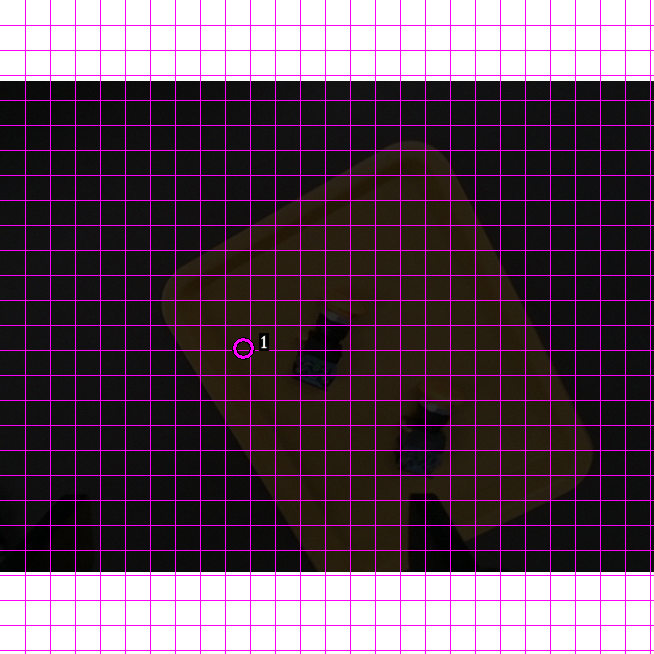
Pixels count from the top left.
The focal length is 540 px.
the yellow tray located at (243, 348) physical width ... 26.7 centimeters
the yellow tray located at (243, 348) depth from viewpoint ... 48.9 centimeters
